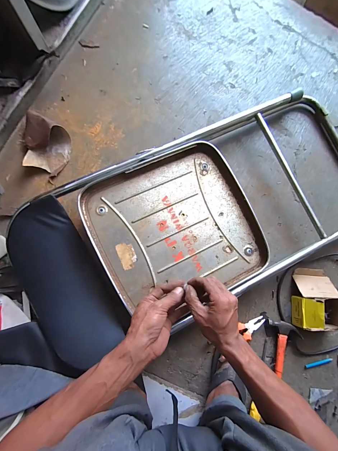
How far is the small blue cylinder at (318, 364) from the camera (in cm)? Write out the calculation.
Endpoints: (304, 367), (332, 359)
Actual size ≈ 8.4 cm
Size in the image = √((332 - 304)² + (367 - 359)²) = 29 px
Focal length ≈ 210 px
Distance from the camera = focal length · actual size / size in the image = 210 · 8.4 / 29 = 60.8 cm
